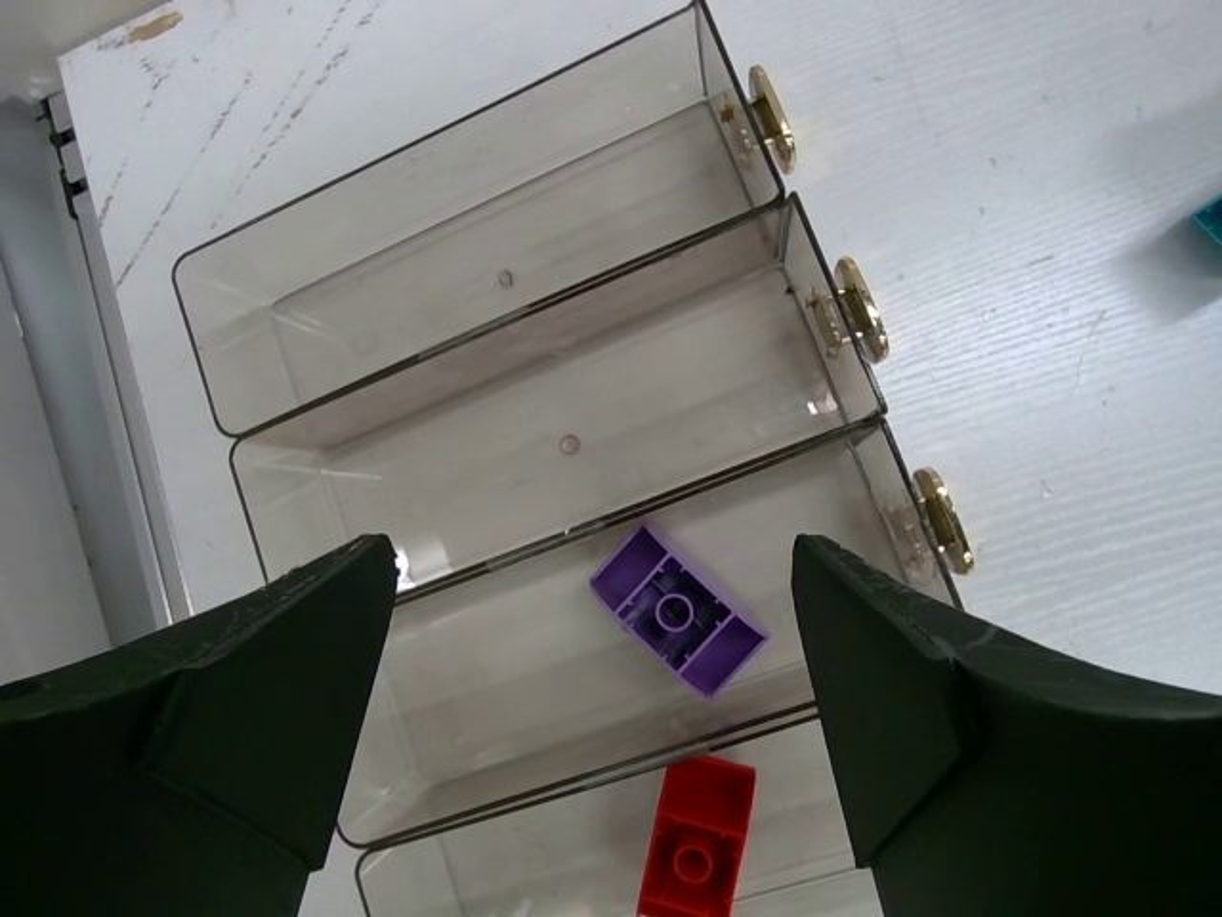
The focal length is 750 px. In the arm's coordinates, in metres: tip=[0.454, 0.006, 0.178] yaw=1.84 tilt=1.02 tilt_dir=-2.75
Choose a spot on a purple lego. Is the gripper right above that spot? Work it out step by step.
Purple lego: at (646, 583)
Spot straight below the gripper: (666, 552)
Offset right in the image ≈ -0.007 m
Offset up in the image ≈ -0.011 m
Image right, in the arm's axes = (cos(yaw), sin(yaw)) = (cos(1.84), sin(1.84)) = (-0.266, 0.964)
Image up, in the arm's axes = (-sin(yaw), cos(yaw)) = (-0.964, -0.266)
Move = offset right * image right + offset up * image up = -0.007 * (-0.266, 0.964) + (-0.011) * (-0.964, -0.266) = (0.012, -0.004) m
New position = tip + move = (0.454, 0.006) + (0.012, -0.004) = (0.466, 0.002) m
Distance to move = sqrt(0.012^2 + (-0.004)^2) = 0.013 m
Lined up (within 0.02 m)? 0.013 < 0.02, so yes
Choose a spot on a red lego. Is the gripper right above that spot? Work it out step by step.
Red lego: at (701, 820)
Spot straight below the gripper: (666, 552)
Offset right in the image ≈ 0.011 m
Offset up in the image ≈ -0.092 m
Image right, in the arm's axes = (cos(yaw), sin(yaw)) = (cos(1.84), sin(1.84)) = (-0.266, 0.964)
Image up, in the arm's axes = (-sin(yaw), cos(yaw)) = (-0.964, -0.266)
Move = offset right * image right + offset up * image up = 0.011 * (-0.266, 0.964) + (-0.092) * (-0.964, -0.266) = (0.086, 0.035) m
New position = tip + move = (0.454, 0.006) + (0.086, 0.035) = (0.540, 0.041) m
Distance to move = sqrt(0.086^2 + 0.035^2) = 0.093 m
Lined up (within 0.02 m)? 0.093 >= 0.02, so no
